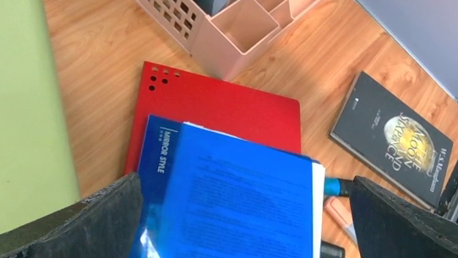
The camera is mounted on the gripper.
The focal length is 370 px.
Question: Sliding the red folder straight sideways in the image until it meets the black book, which direction would it travel: right or left?
Answer: right

Question: If the red folder were nudged slightly to the left from the camera's view, would the red folder and the black book end up closer together or further apart?
Answer: further apart

